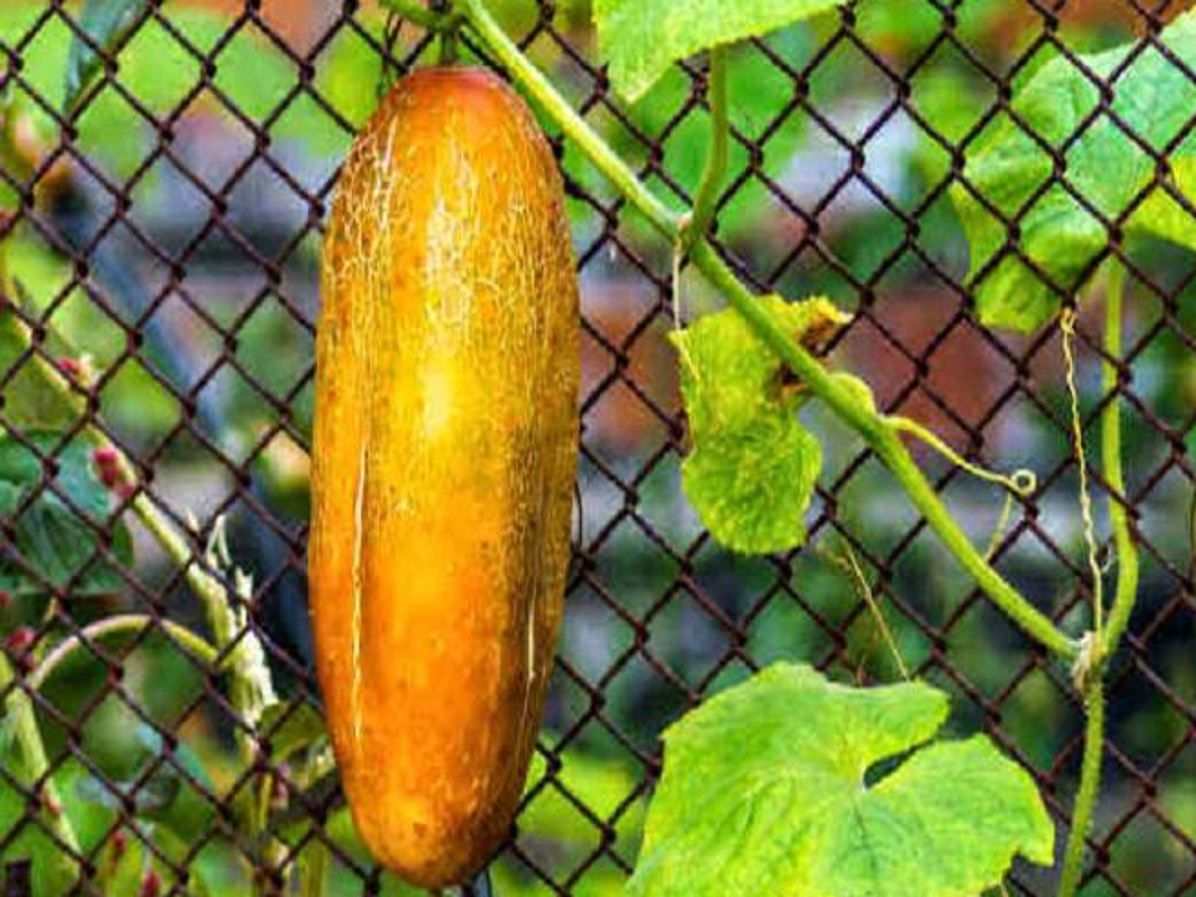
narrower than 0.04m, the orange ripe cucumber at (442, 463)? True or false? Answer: false
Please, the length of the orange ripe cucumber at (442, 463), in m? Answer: 0.21m, roughly.
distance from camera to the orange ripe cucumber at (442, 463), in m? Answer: 1.41m.
